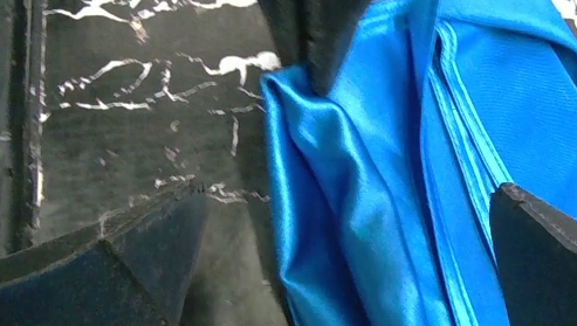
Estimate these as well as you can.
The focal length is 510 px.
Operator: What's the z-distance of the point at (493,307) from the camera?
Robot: It's roughly 196 millimetres from the lens.
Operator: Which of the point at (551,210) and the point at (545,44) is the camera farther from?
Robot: The point at (545,44) is the more distant one.
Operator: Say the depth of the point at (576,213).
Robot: Close to 204 millimetres.
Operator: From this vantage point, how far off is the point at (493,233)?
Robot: Depth: 140 millimetres.
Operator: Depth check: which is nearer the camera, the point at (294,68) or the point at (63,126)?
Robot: That would be the point at (294,68).
